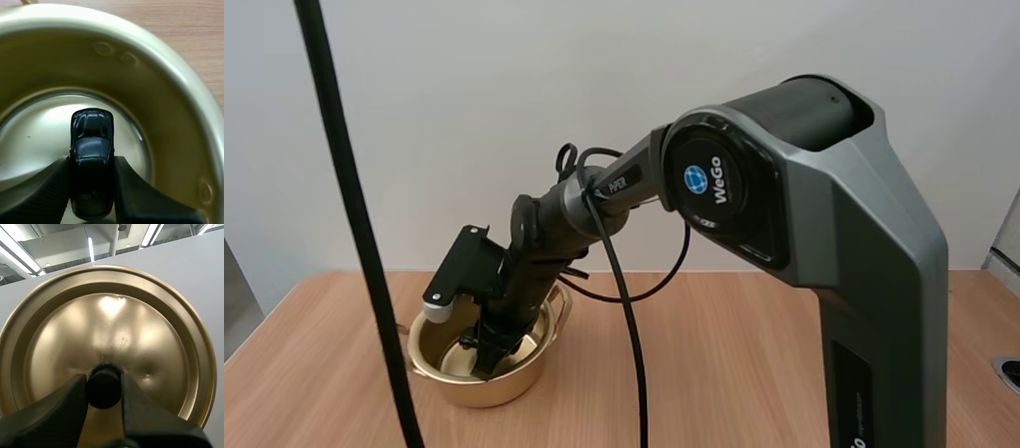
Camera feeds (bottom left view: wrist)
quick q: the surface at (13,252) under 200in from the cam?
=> yes
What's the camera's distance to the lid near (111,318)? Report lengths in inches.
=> 6.8in
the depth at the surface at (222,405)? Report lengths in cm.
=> 47.1cm
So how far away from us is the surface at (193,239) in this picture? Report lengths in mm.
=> 448mm
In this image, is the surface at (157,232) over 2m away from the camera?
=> yes
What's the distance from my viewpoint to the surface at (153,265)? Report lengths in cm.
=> 44.5cm
